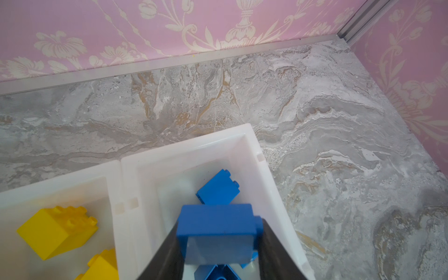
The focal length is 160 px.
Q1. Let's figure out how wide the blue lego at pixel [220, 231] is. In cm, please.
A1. Probably around 4.3 centimeters.

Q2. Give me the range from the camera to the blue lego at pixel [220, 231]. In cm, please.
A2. Approximately 8.0 centimeters.

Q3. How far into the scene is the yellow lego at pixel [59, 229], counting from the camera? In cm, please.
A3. It's roughly 12.6 centimeters from the lens.

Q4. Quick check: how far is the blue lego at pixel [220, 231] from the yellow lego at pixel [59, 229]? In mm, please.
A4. Looks like 139 millimeters.

